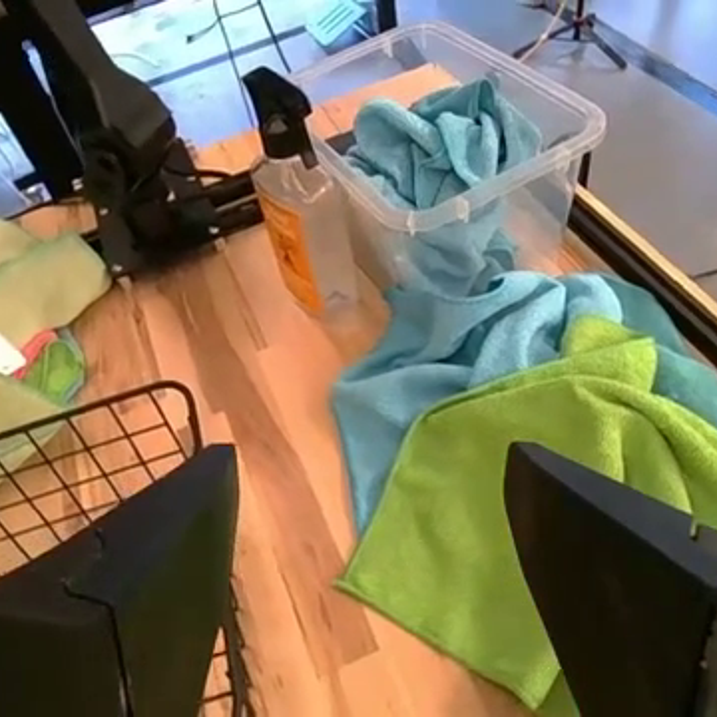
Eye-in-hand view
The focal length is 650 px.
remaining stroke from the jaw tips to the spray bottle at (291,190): 41 cm
